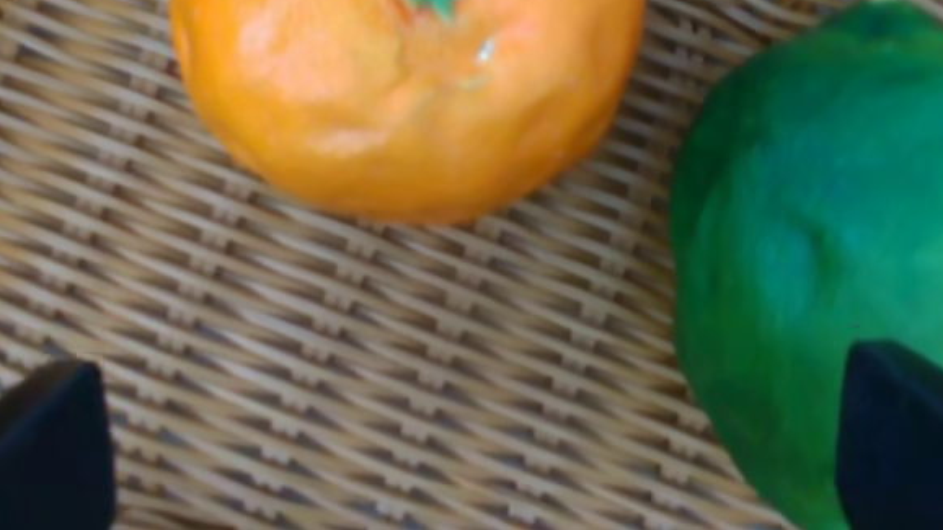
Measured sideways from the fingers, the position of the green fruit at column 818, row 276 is 5.0 cm to the right.
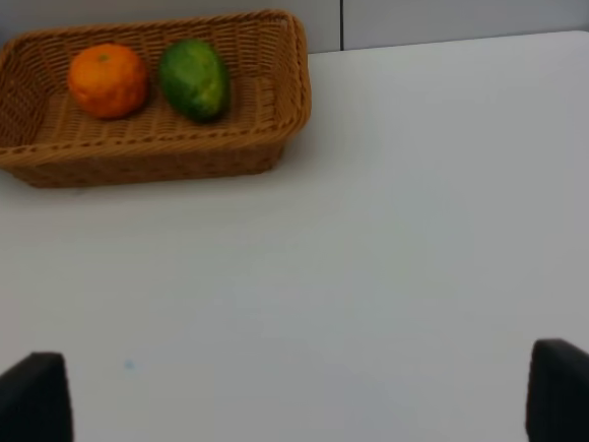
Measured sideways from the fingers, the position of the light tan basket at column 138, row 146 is 11.0 cm to the left.
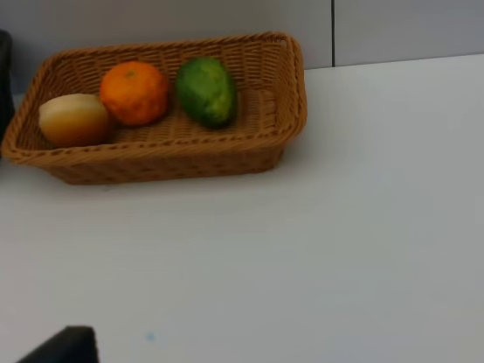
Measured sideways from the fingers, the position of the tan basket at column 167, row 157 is 10.6 cm to the left.
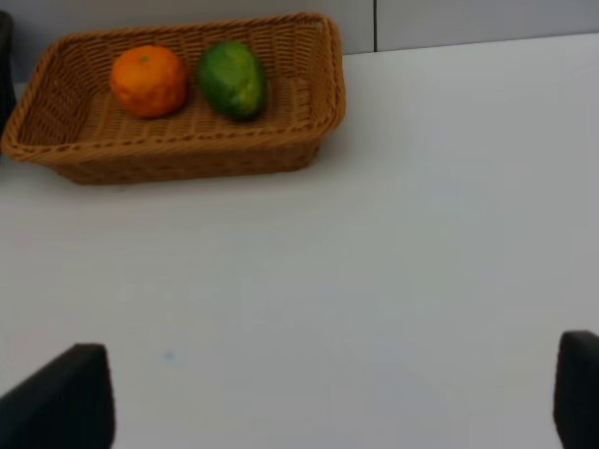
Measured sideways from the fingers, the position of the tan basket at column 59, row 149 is 20.8 cm to the left.
